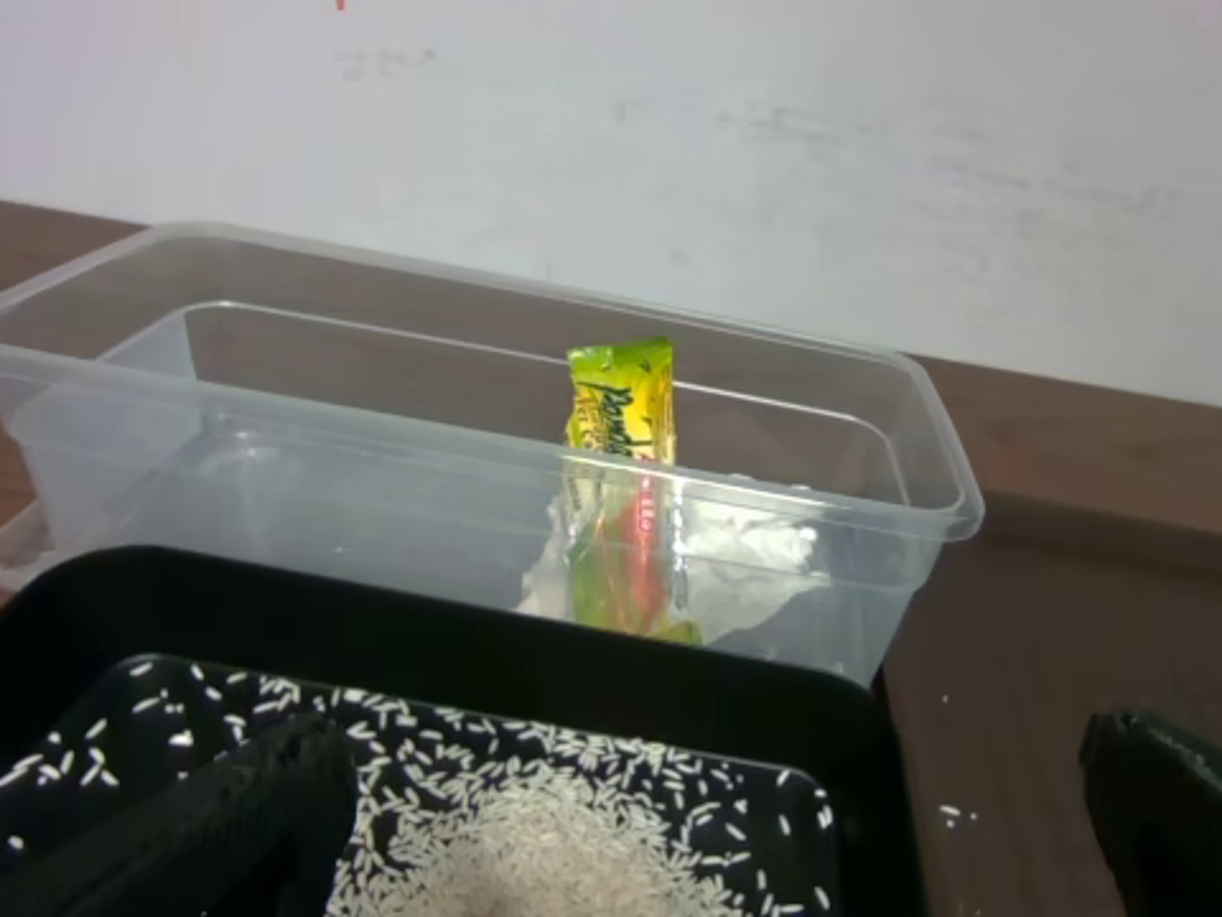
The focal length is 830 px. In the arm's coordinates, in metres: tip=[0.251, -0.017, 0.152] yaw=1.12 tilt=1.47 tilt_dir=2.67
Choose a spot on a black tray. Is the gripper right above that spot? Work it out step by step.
Black tray: at (133, 602)
Where the gripper would land: below the image
Gap right in the image ≈ -0.161 m
Gap up in the image ≈ 0.135 m
Image right, in the arm's axes = (cos(yaw), sin(yaw)) = (cos(1.12), sin(1.12)) = (0.436, 0.900)
Image up, in the arm's axes = (-sin(yaw), cos(yaw)) = (-0.900, 0.436)
Move = gap right × image right + gap up × image up = -0.161 × (0.436, 0.900) + 0.135 × (-0.900, 0.436) = (-0.192, -0.086) m
Goal = tip + move = (0.251, -0.017) + (-0.192, -0.086) = (0.059, -0.103) m
Distance to move = √((-0.192)² + (-0.086)²) = 0.210 m
Lined up (within 0.02 m)? 0.210 ≥ 0.02, so no
